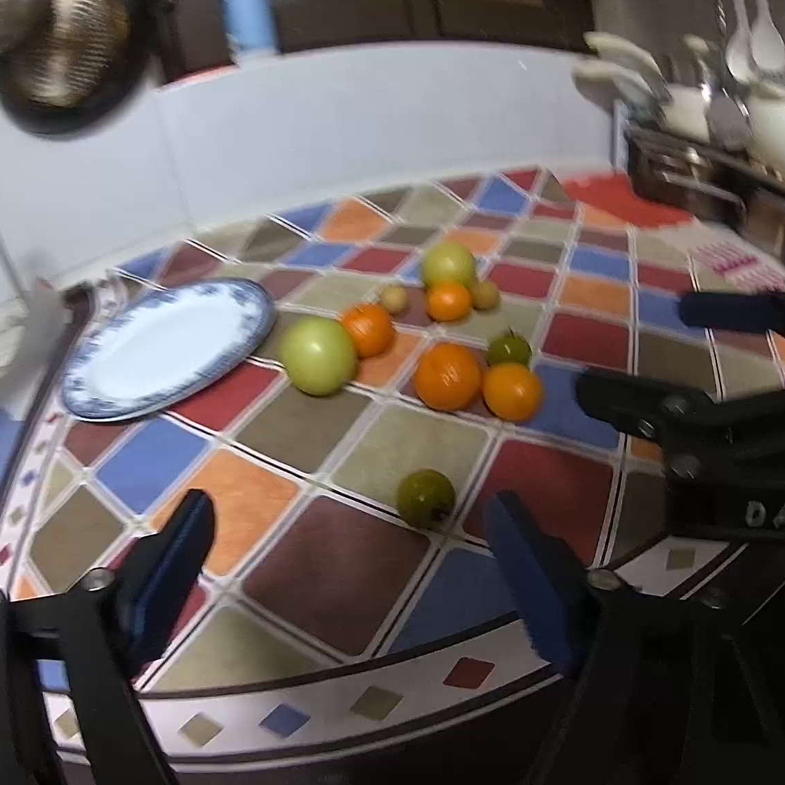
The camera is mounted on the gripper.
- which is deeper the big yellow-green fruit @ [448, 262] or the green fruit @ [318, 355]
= big yellow-green fruit
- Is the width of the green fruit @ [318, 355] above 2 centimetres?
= yes
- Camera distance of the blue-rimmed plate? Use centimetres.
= 37.1
